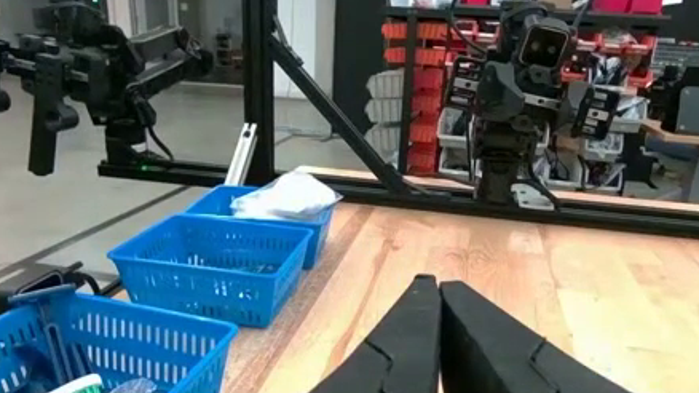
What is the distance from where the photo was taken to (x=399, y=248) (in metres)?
0.623

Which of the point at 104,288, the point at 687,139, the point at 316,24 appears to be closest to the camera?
the point at 104,288

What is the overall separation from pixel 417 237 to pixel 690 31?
144.79 inches

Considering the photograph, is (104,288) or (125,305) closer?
(125,305)

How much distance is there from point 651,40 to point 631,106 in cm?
25.1

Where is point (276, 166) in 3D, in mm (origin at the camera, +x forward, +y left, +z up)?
(825, 112, 46)

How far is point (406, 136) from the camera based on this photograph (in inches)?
110.37

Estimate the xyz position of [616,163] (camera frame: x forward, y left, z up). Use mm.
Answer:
(2051, -1100, 135)

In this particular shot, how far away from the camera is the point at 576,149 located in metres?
2.070

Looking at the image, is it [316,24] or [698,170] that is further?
[316,24]

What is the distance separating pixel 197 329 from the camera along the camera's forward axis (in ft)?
1.136

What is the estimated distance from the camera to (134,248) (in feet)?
1.580

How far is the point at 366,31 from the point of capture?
4236 millimetres

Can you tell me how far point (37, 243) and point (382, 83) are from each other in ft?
6.424

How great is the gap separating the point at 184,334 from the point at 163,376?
0.034 m

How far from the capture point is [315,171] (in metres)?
0.880

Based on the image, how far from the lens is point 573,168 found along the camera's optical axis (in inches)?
82.79

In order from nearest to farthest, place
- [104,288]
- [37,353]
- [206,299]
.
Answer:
[37,353]
[206,299]
[104,288]

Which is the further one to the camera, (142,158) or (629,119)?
(629,119)

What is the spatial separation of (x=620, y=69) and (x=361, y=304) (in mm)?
1839

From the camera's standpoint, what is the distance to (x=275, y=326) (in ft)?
1.487

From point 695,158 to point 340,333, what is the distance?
7.254ft

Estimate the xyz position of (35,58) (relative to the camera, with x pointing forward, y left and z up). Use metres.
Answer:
(0.591, 0.344, 0.152)
